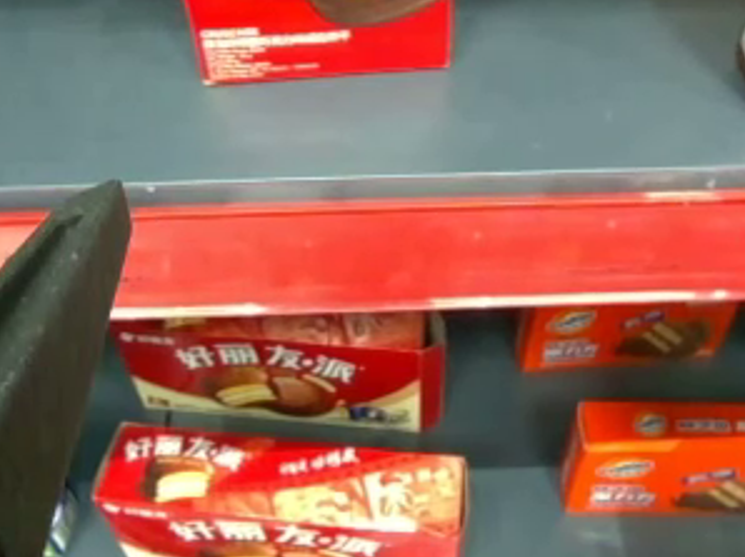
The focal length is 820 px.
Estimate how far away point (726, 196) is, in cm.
27.8
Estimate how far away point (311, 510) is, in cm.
50.1
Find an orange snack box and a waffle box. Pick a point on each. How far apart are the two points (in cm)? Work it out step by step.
Orange snack box: pixel (663, 458), depth ≈ 56.0 cm
Waffle box: pixel (263, 510), depth ≈ 50.2 cm
Gap across the image ≈ 26.7 cm
Depth gap = 56.0 − 50.2 = 5.8 cm
Distance = √(gap across the image² + depth gap²) = √(26.7² + 5.8²) = 27.3 cm
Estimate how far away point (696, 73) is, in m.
0.32
